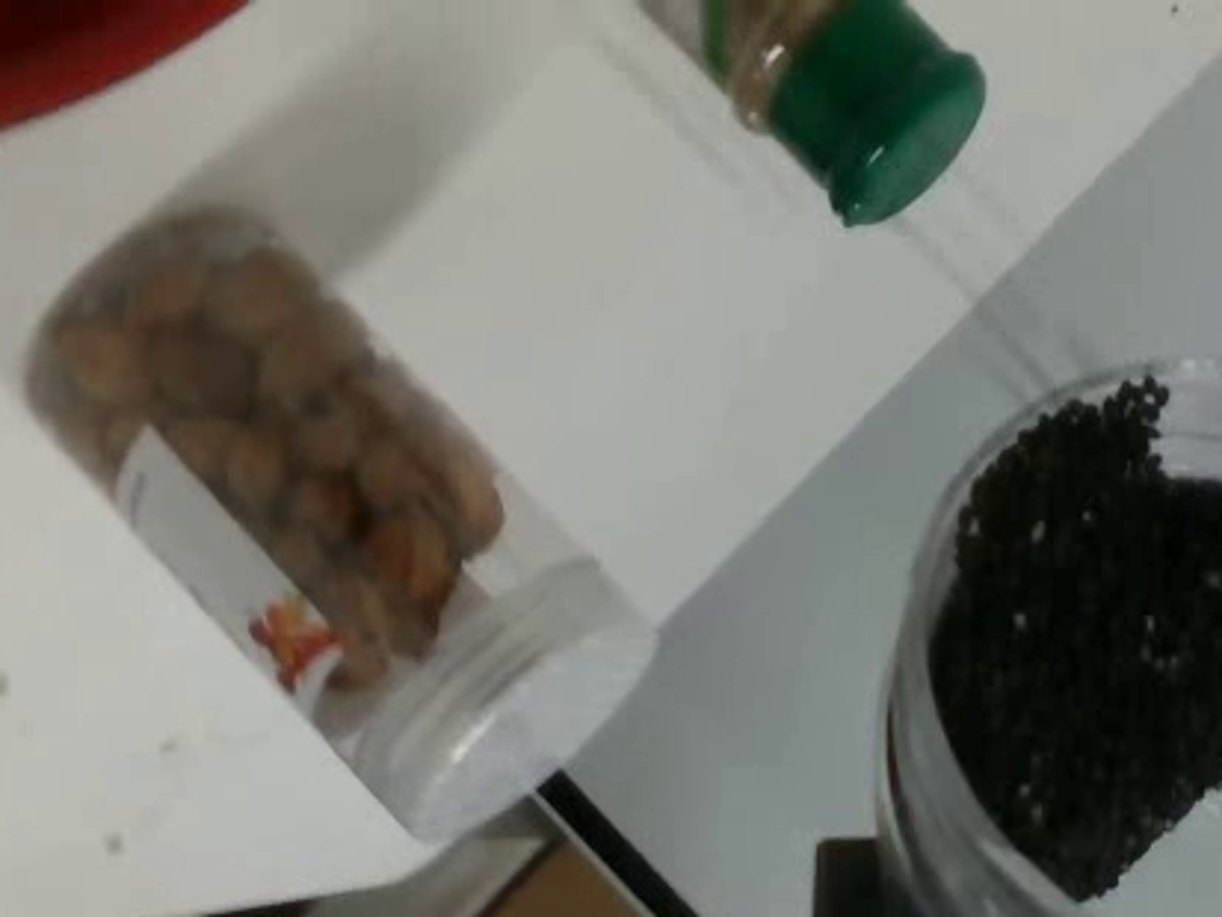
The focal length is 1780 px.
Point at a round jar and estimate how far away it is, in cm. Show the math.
Position in the image: (335, 519)
Edges: (97, 262), (561, 760)
Size in the image = √((561 − 97)² + (760 − 262)²) = 681 px
Real size ≈ 13.1 cm
Distance = focal length × real size ÷ size in the image = 1780 × 13.1 ÷ 681 = 34.2 cm
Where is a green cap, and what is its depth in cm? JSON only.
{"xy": [880, 105], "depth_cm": 31.1}
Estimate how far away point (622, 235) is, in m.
0.494
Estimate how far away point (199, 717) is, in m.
0.531
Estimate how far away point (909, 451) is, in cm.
111.6
